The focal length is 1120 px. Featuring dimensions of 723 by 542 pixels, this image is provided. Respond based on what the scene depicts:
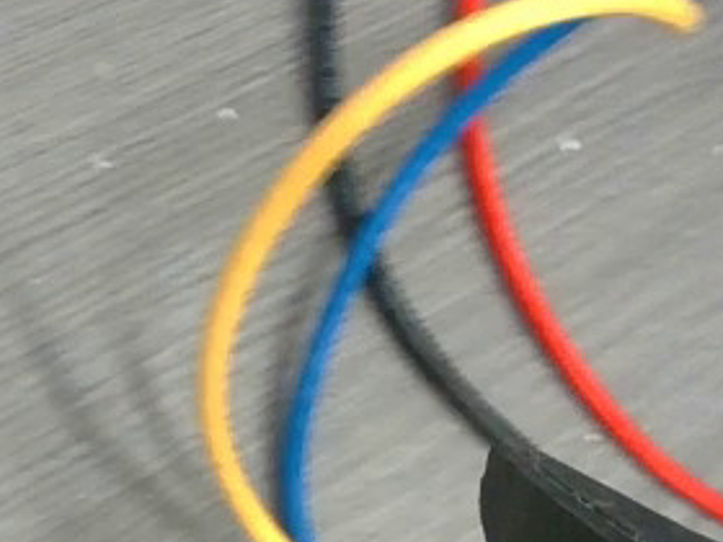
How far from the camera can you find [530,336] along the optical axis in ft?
0.971

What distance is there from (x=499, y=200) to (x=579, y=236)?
2.5cm

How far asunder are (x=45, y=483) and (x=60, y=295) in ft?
0.141

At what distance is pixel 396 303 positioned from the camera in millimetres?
278

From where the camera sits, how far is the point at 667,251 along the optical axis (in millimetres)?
318

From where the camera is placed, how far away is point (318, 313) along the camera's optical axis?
0.896 ft

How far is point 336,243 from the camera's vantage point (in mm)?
279

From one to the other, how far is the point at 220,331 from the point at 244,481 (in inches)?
1.31

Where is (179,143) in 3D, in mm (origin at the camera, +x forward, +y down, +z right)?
(267, -31, -44)

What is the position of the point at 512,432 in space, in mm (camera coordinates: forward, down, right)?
(284, 40, 36)

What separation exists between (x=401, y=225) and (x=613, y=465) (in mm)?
83

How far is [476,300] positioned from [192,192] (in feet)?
0.256

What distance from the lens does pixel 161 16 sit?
0.271m

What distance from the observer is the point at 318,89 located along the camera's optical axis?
0.927 ft

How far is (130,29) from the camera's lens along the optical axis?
0.267 metres

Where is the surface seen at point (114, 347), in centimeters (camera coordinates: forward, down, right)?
(25.1, 1.8, -5.7)

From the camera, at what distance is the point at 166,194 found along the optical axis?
0.263 m
